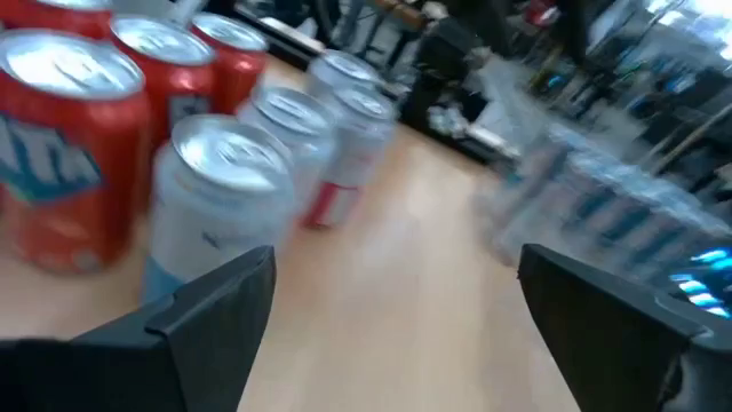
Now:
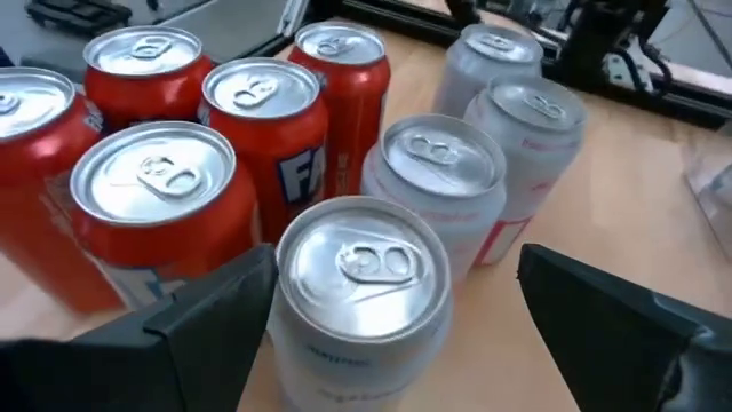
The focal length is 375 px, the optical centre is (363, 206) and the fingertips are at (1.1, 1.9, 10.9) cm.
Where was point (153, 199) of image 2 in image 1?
[67, 82]
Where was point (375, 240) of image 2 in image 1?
[244, 138]
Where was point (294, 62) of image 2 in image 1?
[191, 32]
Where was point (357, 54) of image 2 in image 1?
[242, 42]
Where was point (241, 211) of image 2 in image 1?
[137, 120]
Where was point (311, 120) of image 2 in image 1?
[200, 75]
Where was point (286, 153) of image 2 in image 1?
[176, 92]
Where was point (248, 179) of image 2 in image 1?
[145, 101]
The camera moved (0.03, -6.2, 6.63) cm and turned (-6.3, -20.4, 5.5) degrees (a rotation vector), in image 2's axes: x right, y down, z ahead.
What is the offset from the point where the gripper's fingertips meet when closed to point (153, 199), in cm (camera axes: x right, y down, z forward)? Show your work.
Same point in image 1: (67, 82)
Lens distortion: small
Without the rotation = (67, 82) rotated by (6.3, 20.4, -5.5) degrees = (226, 81)
Shift in y = 81 - 199 = -118 px
Pixels from centre = 81 - 206 = -125 px
Depth = (focal length * move down - pixels from centre * move ahead) / shift = (375 * (-6.2) - (-125) * 6.63) / (-118) = (-2325 - (-828.75)) / (-118) = -1496.25 / (-118) = 12.7 cm
Right of the camera = (x - centre x) * depth / focal length = (153 - 363) * 12.7 / 375 = -7.1 cm
Down from the camera = (y - centre y) * depth / focal length = (199 - 206) * 12.7 / 375 = -0.2 cm
From the fingertips = (right, down, depth) - fingertips = (-7.1, -0.2, 12.7) - (1.1, 1.9, 10.9) = (-8.2, -2.1, 1.8) cm
Is that point where the fingertips would close? no
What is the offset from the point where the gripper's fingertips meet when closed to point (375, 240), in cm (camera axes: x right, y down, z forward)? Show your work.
Same point in image 1: (244, 138)
Lens distortion: small
Without the rotation = (244, 138) rotated by (6.3, 20.4, -5.5) degrees = (372, 104)
Shift in y = 104 - 240 = -136 px
Pixels from centre = 104 - 206 = -102 px
Depth = (focal length * move down - pixels from centre * move ahead) / shift = (375 * (-6.2) - (-102) * 6.63) / (-136) = (-2325 - (-676.26)) / (-136) = -1648.74 / (-136) = 12.1 cm
Right of the camera = (x - centre x) * depth / focal length = (375 - 363) * 12.1 / 375 = 0.4 cm
Down from the camera = (y - centre y) * depth / focal length = (240 - 206) * 12.1 / 375 = 1.1 cm
From the fingertips = (right, down, depth) - fingertips = (0.4, 1.1, 12.1) - (1.1, 1.9, 10.9) = (-0.7, -0.8, 1.2) cm
Is that point where the fingertips would close? maybe
